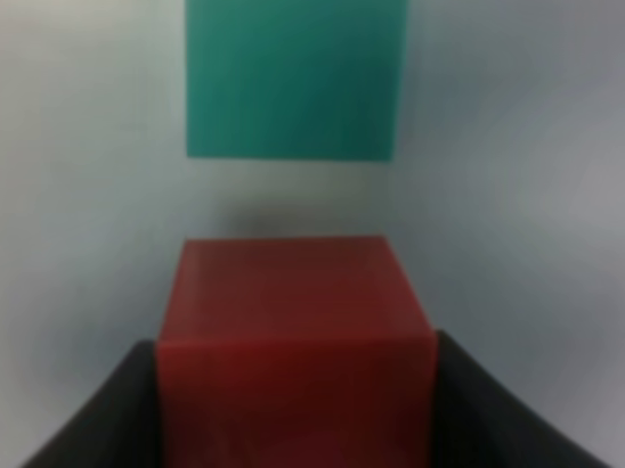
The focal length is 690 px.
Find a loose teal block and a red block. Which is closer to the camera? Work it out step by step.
Loose teal block: pixel (292, 43), depth: about 16.2 cm
Red block: pixel (294, 331), depth: about 10.7 cm
Depths: 10.7 < 16.2
Closer to the camera: red block
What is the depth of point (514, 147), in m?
0.18
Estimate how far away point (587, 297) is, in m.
0.19
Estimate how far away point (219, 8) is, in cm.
15.8
